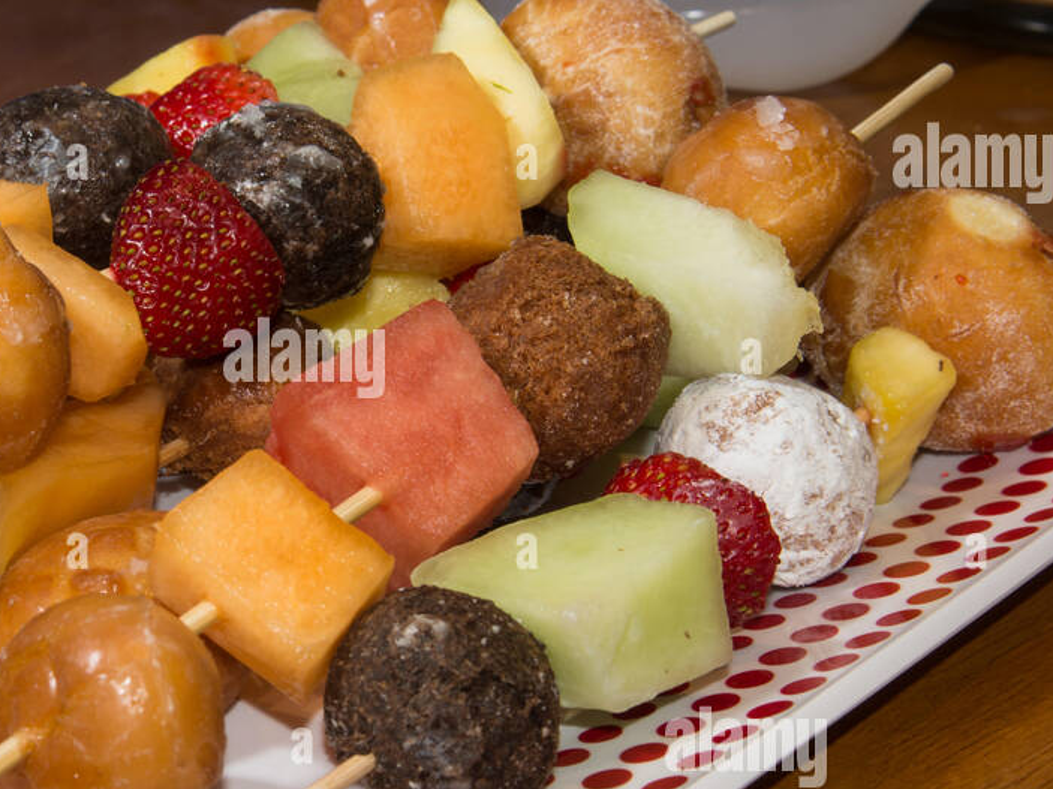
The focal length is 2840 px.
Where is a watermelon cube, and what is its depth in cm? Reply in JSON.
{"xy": [408, 433], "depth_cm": 43.8}
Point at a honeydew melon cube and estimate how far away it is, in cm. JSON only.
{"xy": [604, 595], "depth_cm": 41.9}
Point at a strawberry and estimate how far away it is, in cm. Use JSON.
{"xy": [193, 261], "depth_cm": 44.4}
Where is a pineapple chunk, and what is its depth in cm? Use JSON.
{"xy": [896, 397], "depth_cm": 47.2}
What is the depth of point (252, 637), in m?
0.418
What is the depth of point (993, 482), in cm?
47.9
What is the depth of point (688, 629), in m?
0.423
